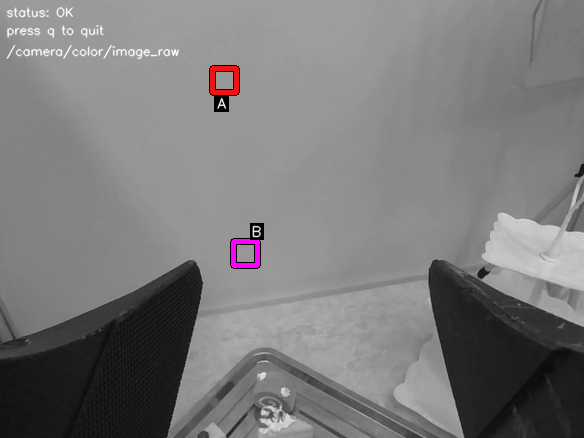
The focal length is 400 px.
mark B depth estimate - 0.745 m
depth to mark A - 0.595 m
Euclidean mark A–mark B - 0.309 m
